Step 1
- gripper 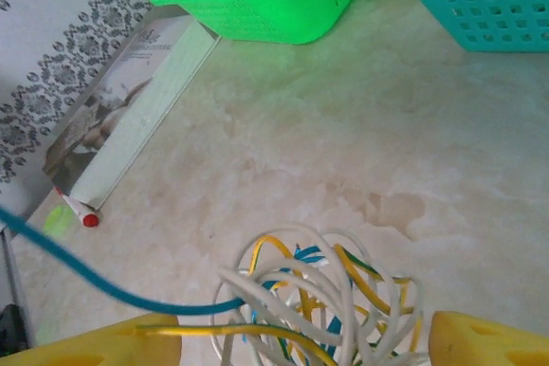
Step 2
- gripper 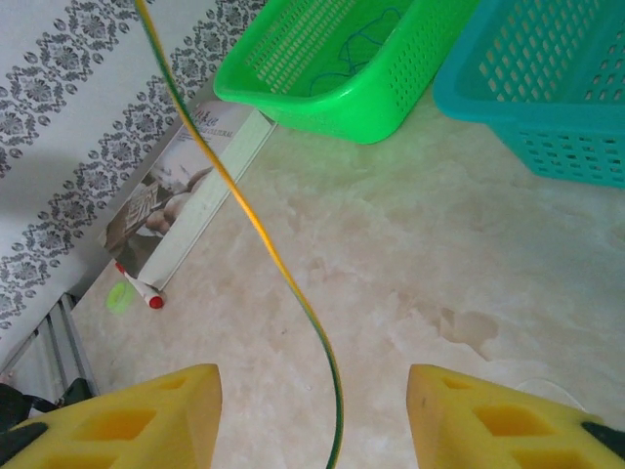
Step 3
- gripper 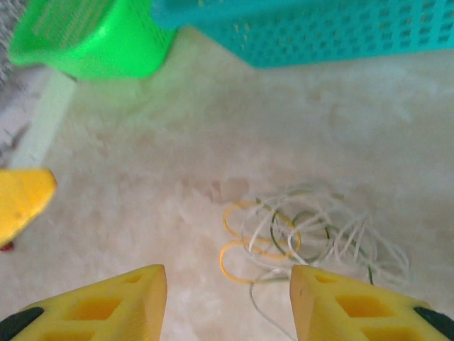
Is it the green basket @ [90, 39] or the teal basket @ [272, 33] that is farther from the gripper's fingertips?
the green basket
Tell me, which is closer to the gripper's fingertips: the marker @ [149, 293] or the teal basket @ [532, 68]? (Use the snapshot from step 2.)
the teal basket
